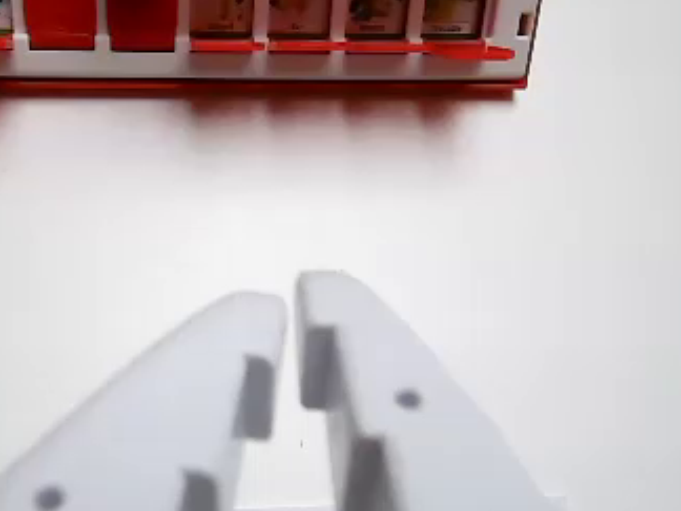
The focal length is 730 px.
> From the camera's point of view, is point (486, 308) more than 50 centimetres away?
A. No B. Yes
A.
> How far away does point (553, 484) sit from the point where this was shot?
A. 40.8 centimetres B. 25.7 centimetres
B.
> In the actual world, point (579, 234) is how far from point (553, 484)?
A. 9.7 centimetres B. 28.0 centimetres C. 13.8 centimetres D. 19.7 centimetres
A.
